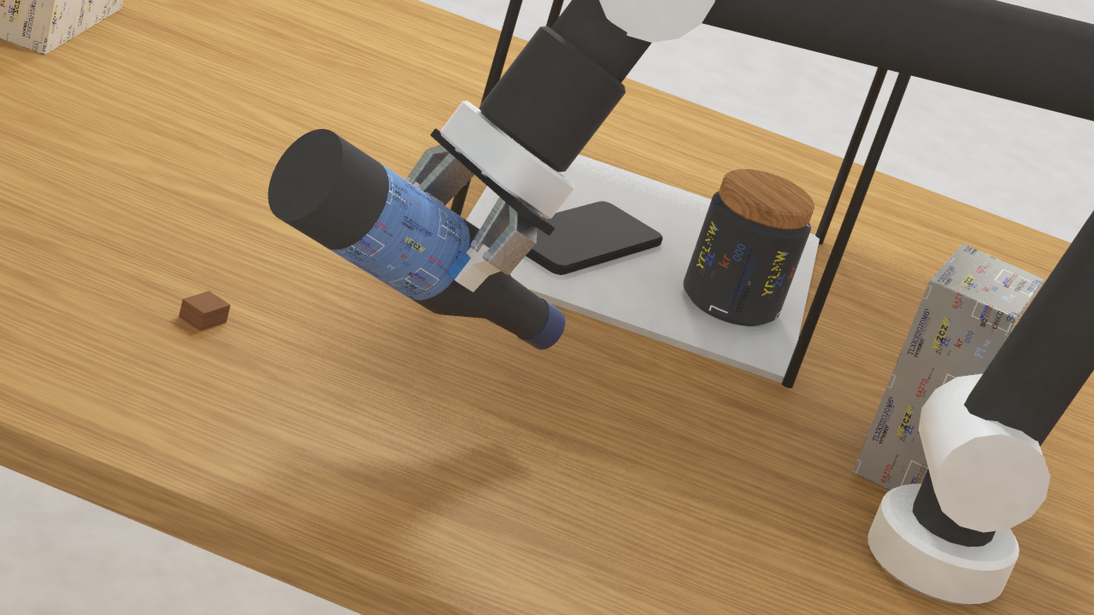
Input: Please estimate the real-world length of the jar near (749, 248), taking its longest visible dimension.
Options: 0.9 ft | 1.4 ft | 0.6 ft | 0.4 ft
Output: 0.4 ft
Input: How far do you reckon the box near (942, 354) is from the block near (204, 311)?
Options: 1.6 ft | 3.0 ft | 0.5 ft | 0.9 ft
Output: 1.6 ft
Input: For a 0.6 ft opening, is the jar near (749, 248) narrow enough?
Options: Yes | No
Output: Yes
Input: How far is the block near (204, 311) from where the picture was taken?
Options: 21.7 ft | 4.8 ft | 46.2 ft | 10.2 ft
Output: 4.8 ft
